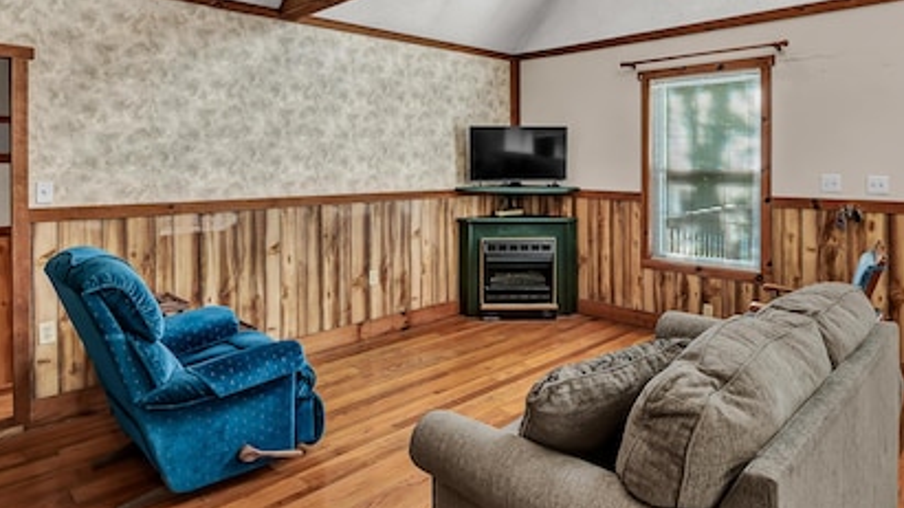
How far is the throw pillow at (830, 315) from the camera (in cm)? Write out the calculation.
Endpoints: (775, 297), (848, 358)
True size ≈ 29.0 cm
Size in the image = √((848 - 775)² + (358 - 297)²) = 95 px
Focal length ≈ 610 px
Distance = focal length × true size / size in the image = 610 × 29.0 / 95 = 186.2 cm
